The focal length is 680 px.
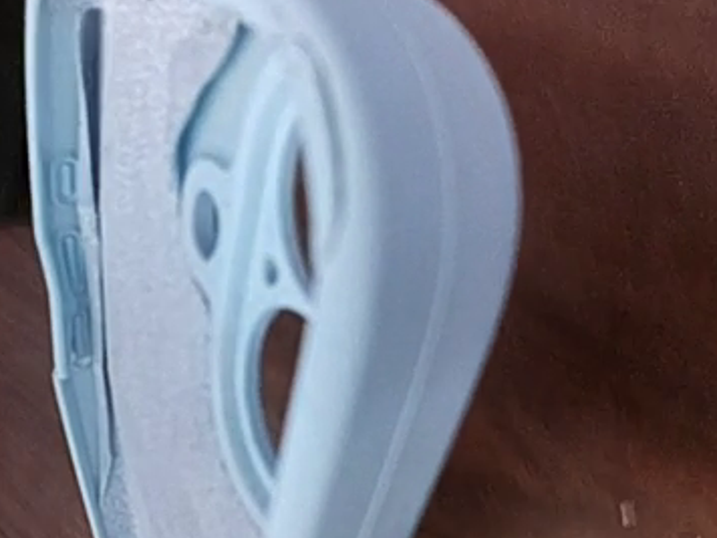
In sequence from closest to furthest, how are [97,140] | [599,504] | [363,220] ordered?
1. [363,220]
2. [97,140]
3. [599,504]

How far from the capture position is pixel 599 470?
0.17 m

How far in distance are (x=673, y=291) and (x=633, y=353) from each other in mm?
20

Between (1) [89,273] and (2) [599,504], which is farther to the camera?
(2) [599,504]

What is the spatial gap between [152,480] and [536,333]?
110 millimetres

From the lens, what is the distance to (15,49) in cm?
29.7

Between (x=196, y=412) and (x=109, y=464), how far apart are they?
0.04 meters

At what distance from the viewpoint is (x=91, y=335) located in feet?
0.44

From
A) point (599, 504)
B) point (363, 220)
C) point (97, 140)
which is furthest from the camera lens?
point (599, 504)

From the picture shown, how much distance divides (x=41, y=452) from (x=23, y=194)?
11.5 centimetres

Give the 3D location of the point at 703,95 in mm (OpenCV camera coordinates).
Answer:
(100, -51, 177)

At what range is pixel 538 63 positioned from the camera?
0.652ft

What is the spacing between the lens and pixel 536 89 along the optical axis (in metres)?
0.20

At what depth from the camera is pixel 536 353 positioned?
7.27 inches

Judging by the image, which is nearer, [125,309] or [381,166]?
[381,166]

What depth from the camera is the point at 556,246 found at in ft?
0.62

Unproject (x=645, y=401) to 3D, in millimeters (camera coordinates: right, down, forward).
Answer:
(78, 33, 170)

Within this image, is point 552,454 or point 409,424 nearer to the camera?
point 409,424

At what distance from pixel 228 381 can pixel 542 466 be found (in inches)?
4.04

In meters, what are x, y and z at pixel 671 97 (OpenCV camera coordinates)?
(0.091, -0.050, 0.181)

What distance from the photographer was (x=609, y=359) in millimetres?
176

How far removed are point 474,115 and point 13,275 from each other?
282mm

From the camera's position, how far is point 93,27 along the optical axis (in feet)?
0.39
